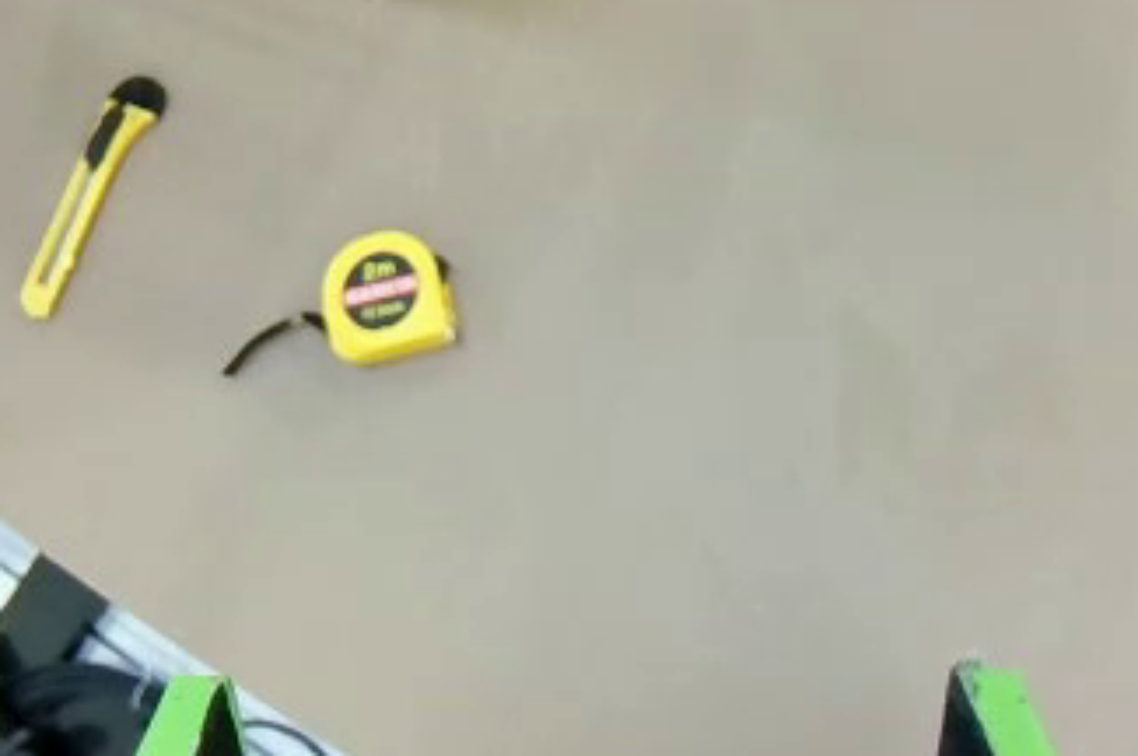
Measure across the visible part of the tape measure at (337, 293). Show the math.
Actual span ≈ 4.9 cm
Edge pixels: (335, 256), (342, 357)
Span in pixels = sqrt((342 - 335)^2 + (357 - 256)^2) = 101 px
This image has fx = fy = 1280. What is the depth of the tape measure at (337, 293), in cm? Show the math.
Depth = focal length * actual span / span in pixels = 1280 * 4.9 / 101 = 62.1 cm
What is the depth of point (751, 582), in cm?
53.7
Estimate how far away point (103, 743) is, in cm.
73.6
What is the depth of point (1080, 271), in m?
0.535
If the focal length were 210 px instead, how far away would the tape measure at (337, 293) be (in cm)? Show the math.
Depth = focal length * actual span / span in pixels = 210 * 4.9 / 101 = 10.2 cm
